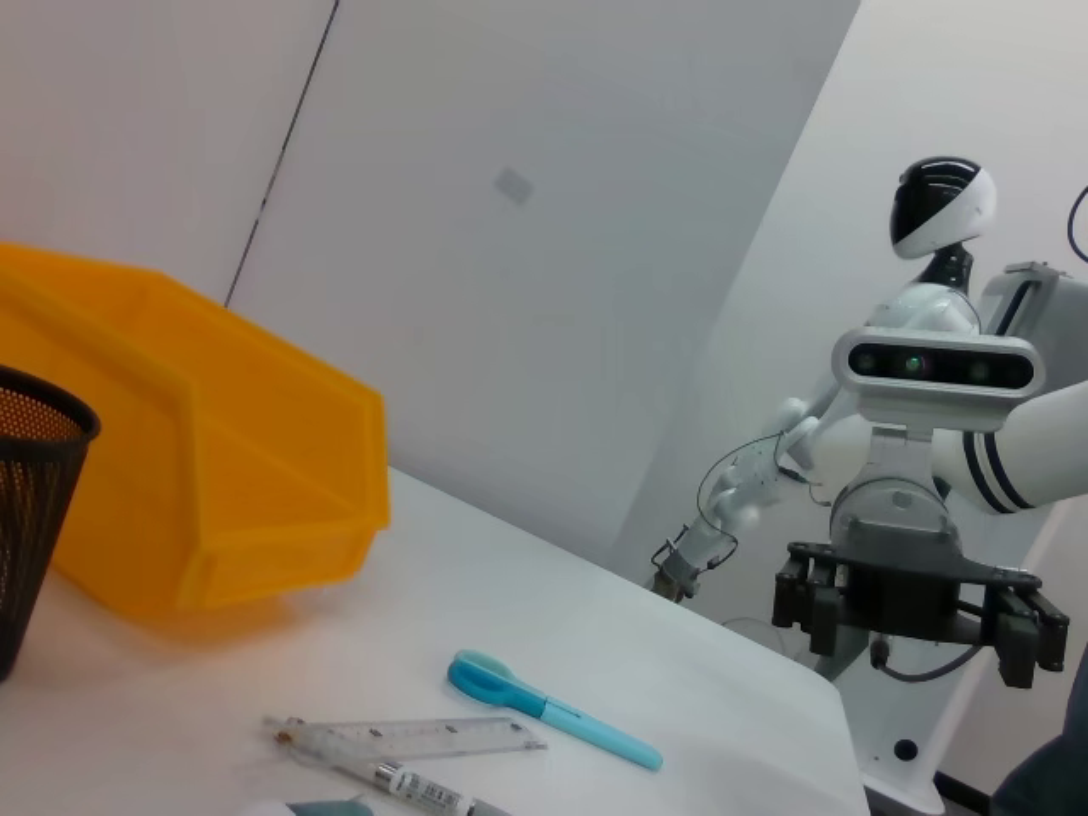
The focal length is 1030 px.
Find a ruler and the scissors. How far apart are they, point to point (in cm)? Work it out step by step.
Ruler: at (415, 735), depth: about 47.2 cm
Scissors: at (546, 704), depth: about 55.5 cm
Difference in the image plane: about 6.1 cm
Depth difference = 55.5 - 47.2 = 8.3 cm
Total distance = sqrt(difference in the image plane^2 + depth difference^2) = sqrt(6.1^2 + 8.3^2) = 10.3 cm
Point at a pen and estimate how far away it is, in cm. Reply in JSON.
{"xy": [408, 786], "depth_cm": 43.0}
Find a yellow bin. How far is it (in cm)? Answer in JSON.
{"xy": [203, 475], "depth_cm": 45.0}
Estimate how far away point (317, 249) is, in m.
0.91
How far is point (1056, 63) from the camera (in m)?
2.30
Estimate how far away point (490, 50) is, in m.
0.86
